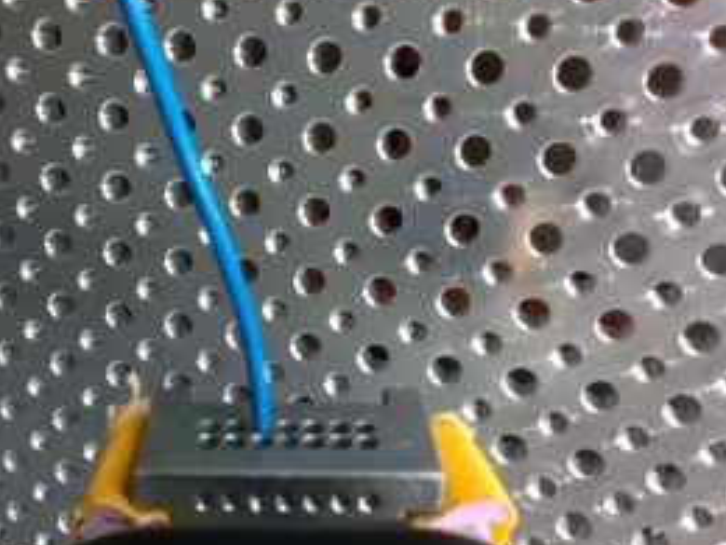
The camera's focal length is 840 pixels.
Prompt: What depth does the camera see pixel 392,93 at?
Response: about 21.8 cm

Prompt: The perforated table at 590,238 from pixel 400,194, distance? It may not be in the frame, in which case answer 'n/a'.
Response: about 4.9 cm

